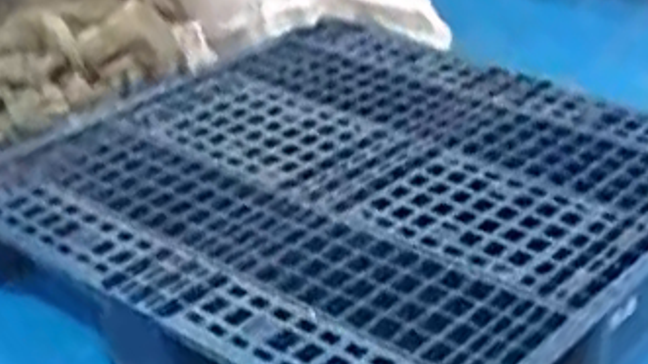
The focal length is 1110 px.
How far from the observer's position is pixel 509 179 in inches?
75.18

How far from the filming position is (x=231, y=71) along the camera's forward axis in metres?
2.316

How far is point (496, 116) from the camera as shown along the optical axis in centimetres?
215.5

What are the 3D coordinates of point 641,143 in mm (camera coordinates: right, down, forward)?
(584, -70, 2055)

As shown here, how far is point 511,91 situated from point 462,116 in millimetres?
153

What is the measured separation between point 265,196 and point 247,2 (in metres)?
0.830

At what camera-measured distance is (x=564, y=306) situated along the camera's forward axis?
157.9 cm

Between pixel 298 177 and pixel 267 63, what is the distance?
1.608ft

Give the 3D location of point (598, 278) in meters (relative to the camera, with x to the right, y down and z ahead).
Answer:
(0.407, 0.144, 1.647)

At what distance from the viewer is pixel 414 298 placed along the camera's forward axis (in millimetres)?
1614

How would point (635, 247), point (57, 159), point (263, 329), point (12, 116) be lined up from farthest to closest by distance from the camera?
point (12, 116) → point (57, 159) → point (635, 247) → point (263, 329)

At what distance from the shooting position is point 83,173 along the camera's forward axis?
1.922 m

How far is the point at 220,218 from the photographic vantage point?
5.933 feet

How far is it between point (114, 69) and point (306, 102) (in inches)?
17.49

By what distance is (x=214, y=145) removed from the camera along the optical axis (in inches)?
79.63

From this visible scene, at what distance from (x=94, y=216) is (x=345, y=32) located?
927 mm

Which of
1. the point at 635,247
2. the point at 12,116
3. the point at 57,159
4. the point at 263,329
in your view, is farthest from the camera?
the point at 12,116

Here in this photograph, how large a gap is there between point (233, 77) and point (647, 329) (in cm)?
99.7

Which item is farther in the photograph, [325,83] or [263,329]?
[325,83]

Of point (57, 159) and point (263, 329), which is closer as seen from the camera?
point (263, 329)

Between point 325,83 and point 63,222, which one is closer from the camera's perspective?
point 63,222

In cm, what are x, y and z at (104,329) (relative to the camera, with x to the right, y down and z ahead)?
(-34.4, 23.2, 173.1)

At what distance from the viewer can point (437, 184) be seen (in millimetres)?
1907
